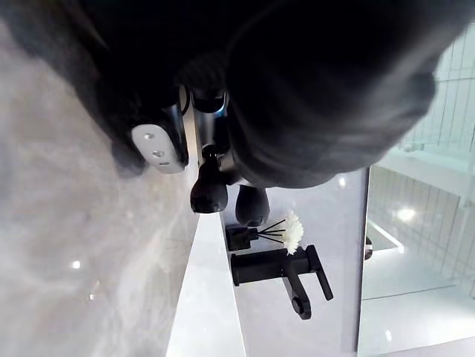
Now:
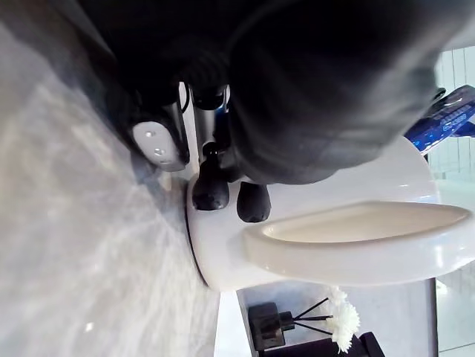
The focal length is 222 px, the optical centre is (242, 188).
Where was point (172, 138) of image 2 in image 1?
on the gripper
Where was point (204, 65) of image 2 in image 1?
on the gripper
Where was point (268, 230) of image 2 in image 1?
hidden
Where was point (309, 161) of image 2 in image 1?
on the gripper
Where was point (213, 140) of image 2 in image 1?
on the gripper
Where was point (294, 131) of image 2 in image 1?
on the gripper
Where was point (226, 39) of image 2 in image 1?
on the gripper
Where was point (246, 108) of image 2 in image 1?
on the gripper
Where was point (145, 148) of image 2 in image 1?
on the gripper
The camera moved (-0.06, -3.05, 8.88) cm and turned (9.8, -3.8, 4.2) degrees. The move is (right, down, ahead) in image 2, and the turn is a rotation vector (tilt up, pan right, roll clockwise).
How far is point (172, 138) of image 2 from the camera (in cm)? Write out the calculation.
Same point in image 1: it moves with the camera, so can't triangulate
Estimated depth ~ 9.4 cm
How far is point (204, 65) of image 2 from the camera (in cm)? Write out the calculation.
Same point in image 1: it moves with the camera, so can't triangulate
Estimated depth ~ 6.8 cm
